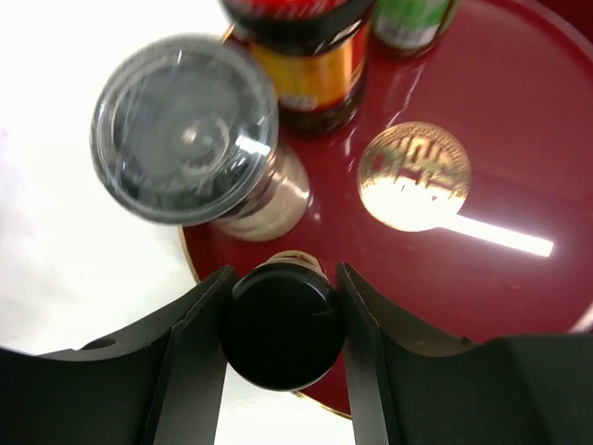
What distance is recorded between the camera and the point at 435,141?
23.5cm

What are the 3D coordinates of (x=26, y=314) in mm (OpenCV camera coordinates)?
(-194, 64, 257)

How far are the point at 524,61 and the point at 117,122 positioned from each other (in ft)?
0.818

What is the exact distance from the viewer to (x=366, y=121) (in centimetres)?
24.1

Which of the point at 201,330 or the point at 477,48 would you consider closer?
the point at 201,330

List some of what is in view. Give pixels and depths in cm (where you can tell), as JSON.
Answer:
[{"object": "red tray", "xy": [520, 278], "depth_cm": 22.3}, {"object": "clear-lidded shaker", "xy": [185, 130]}, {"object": "black-capped bottle", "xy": [283, 326], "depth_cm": 11.7}]

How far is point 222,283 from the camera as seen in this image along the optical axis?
0.123 metres

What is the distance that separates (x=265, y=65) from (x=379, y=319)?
0.127 meters

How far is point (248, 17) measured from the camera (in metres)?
0.126

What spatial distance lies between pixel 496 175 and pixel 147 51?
0.688 feet

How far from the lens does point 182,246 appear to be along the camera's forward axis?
0.224 meters

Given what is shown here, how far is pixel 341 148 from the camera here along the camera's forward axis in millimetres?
241

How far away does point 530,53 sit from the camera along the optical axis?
0.772 feet

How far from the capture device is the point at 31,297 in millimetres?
258

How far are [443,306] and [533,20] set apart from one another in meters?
0.196

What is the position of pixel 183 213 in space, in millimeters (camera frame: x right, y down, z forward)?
(-35, -4, 113)

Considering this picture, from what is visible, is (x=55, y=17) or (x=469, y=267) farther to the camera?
(x=55, y=17)

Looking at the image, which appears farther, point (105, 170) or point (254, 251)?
point (254, 251)
